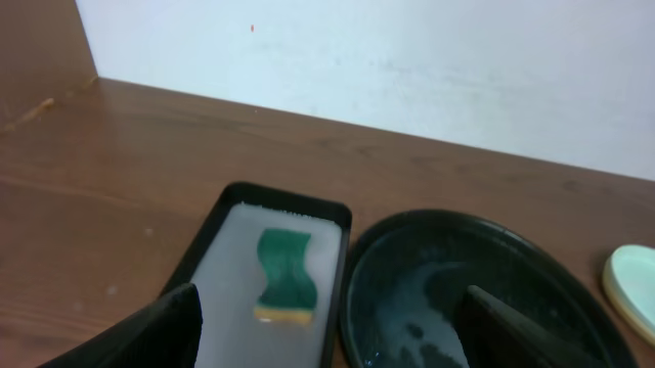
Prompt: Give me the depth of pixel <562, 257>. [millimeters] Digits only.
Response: 529

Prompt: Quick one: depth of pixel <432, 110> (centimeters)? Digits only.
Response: 70.7

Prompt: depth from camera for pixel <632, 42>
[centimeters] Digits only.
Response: 59.0

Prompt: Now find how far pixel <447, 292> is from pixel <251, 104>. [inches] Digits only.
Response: 21.6

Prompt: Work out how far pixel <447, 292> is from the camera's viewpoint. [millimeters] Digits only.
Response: 442

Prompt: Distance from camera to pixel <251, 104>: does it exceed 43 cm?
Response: yep

